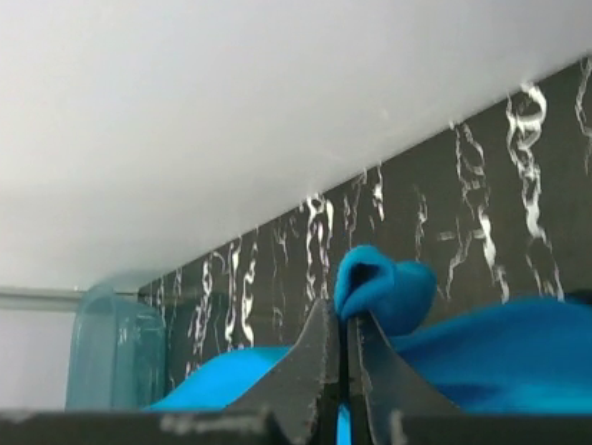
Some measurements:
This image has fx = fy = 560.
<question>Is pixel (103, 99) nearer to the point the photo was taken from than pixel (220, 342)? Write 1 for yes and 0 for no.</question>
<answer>1</answer>
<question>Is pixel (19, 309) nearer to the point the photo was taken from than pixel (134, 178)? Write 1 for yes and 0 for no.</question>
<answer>0</answer>
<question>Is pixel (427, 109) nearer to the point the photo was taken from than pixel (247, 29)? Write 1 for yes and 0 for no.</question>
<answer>0</answer>
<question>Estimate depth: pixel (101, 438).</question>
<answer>~34 millimeters.</answer>
